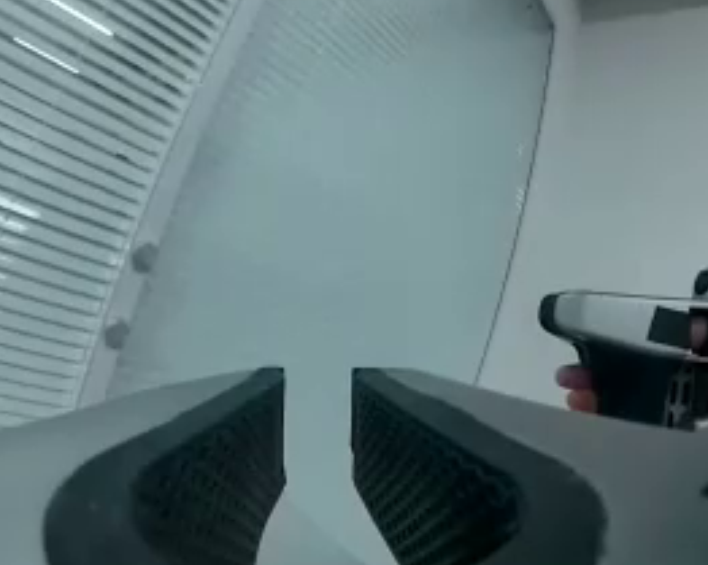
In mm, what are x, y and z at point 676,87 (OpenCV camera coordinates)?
(1298, -680, 1254)

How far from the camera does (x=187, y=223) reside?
1.810ft

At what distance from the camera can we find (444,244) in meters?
1.03

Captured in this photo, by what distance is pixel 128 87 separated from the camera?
0.44 meters

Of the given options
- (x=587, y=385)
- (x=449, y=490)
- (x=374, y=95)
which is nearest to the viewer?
(x=449, y=490)

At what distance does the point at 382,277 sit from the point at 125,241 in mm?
530

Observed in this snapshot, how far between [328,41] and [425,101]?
1.013ft

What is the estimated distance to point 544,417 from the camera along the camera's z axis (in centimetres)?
8.3

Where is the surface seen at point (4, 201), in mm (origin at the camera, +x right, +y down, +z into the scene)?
(-405, -71, 373)

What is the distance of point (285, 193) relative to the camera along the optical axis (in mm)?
657

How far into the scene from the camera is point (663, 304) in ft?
0.68

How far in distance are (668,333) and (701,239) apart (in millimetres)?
1347

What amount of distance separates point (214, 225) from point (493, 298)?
0.97 metres

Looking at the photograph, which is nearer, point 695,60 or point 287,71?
point 287,71

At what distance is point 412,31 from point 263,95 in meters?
0.43

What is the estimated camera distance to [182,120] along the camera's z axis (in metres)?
0.49

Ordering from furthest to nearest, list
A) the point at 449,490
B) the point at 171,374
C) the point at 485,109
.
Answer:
1. the point at 485,109
2. the point at 171,374
3. the point at 449,490

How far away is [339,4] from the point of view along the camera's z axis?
24.76 inches

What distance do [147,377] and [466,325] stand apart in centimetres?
88.5

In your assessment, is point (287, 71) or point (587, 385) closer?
point (587, 385)

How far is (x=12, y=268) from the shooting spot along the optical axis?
40.1 centimetres

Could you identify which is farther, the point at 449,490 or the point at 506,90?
the point at 506,90

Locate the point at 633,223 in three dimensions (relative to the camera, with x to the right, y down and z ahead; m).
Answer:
(0.954, -0.157, 1.249)
